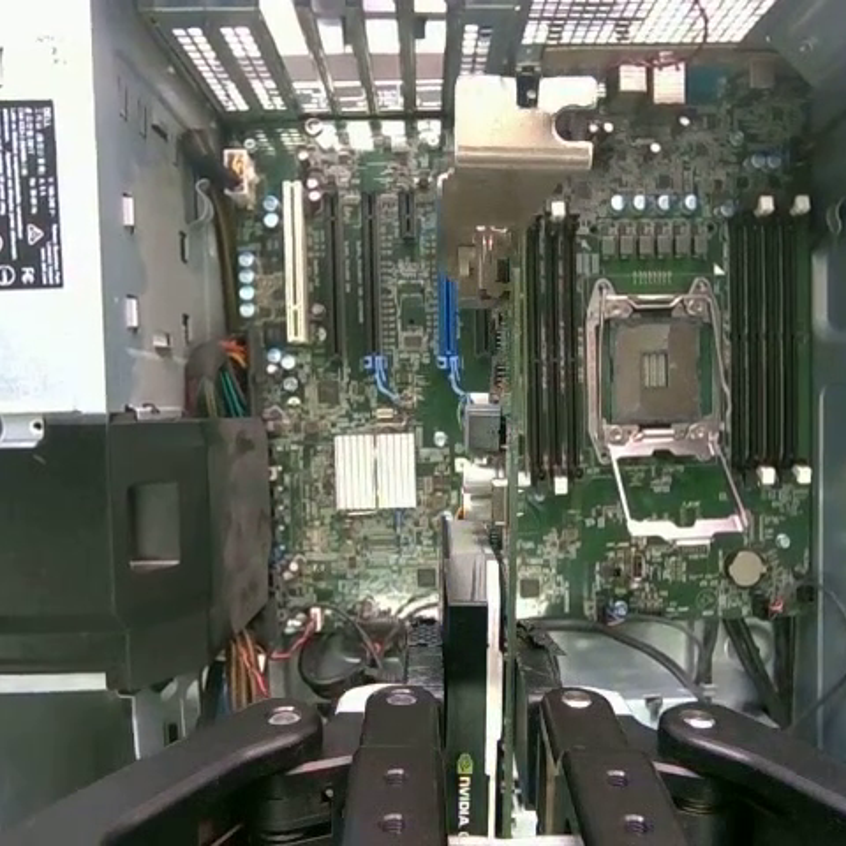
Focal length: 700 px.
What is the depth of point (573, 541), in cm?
39.3
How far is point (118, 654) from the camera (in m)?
0.249
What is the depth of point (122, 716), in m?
0.301
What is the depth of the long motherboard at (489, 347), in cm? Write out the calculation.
True span ≈ 30.3 cm
Opposite edges: (265, 352), (807, 340)
Span in pixels = √((807 − 265)² + (352 − 340)²) = 542 px
Distance from the camera = focal length × true span / span in pixels = 700 × 30.3 / 542 = 39.1 cm
